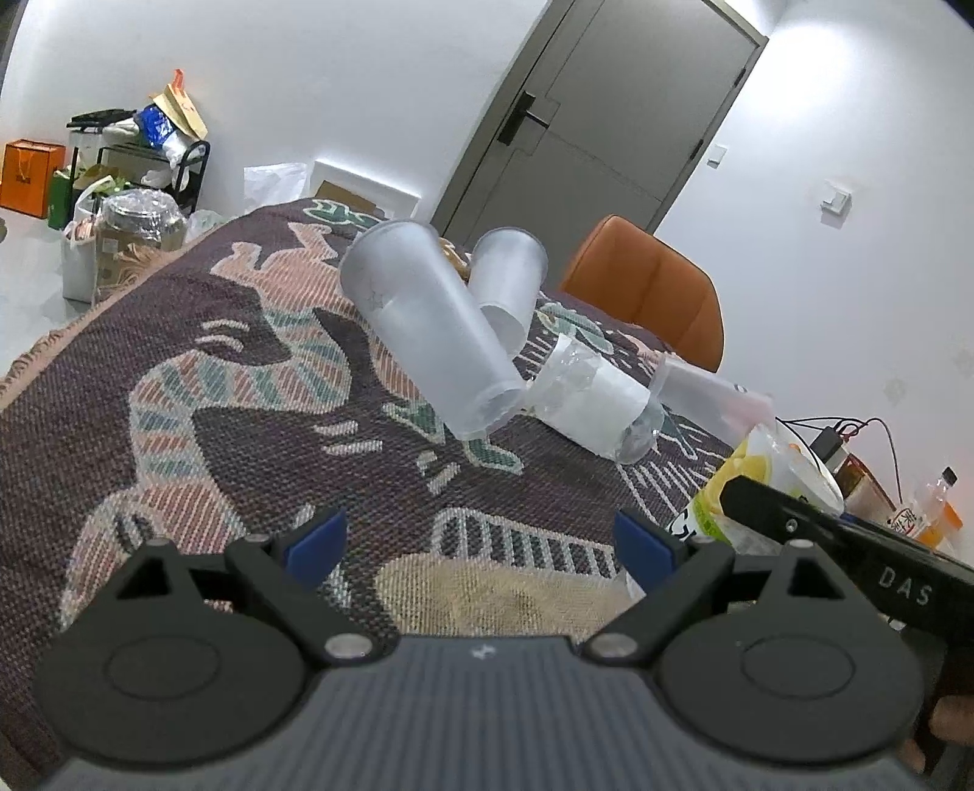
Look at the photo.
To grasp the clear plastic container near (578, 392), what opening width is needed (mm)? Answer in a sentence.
The true width of the clear plastic container near (578, 392) is 63 mm.
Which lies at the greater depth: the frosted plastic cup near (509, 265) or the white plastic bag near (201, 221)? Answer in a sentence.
Of the two, the frosted plastic cup near (509, 265) and the white plastic bag near (201, 221), the farther is the white plastic bag.
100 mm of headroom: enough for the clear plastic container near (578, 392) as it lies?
yes
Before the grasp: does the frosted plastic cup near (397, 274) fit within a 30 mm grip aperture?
no
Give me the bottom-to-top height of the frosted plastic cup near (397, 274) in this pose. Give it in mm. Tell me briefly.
The frosted plastic cup near (397, 274) stands 78 mm high.
